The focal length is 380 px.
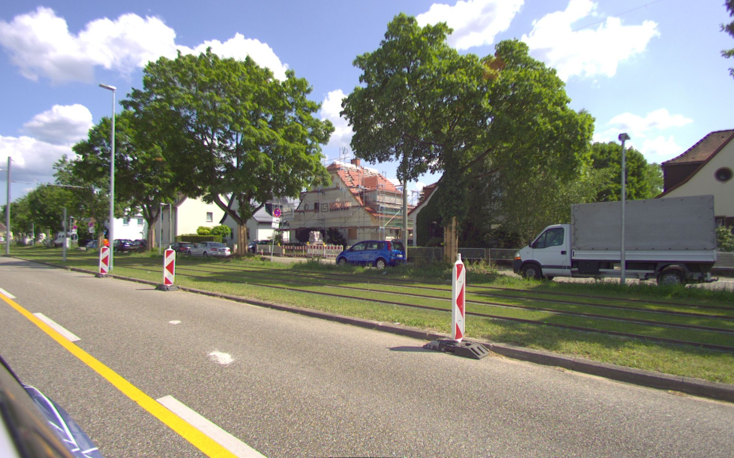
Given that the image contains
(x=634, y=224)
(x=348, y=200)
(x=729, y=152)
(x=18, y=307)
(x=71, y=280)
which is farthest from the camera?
(x=348, y=200)

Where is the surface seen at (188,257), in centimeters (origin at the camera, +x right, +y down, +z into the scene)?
(-1313, 219, 2900)

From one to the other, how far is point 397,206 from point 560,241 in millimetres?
27835

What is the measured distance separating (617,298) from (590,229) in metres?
3.65

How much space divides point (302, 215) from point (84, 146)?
21.5 meters

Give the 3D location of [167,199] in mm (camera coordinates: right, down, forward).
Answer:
(-18431, -2600, 36317)

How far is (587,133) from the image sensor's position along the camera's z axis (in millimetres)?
13287

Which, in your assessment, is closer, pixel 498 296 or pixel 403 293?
pixel 498 296

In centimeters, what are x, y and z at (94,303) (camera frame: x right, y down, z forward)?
(-602, 167, 860)

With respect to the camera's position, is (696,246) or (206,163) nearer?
(696,246)

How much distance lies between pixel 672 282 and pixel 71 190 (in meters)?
58.4

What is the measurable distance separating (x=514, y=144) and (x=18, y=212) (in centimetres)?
9567

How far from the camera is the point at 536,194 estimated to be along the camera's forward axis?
22.5 m

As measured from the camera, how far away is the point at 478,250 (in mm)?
23895

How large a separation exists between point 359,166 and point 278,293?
27.6 m

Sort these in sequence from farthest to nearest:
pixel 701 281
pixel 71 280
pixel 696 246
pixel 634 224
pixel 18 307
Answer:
pixel 71 280
pixel 634 224
pixel 696 246
pixel 701 281
pixel 18 307

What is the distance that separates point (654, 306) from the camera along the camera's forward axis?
873 centimetres

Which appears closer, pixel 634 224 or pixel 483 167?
pixel 634 224

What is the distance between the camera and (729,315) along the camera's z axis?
781 cm

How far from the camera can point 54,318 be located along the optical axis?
22.5ft

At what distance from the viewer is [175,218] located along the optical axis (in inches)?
2383

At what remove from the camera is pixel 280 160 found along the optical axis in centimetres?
2854

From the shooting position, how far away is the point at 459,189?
16.3 metres
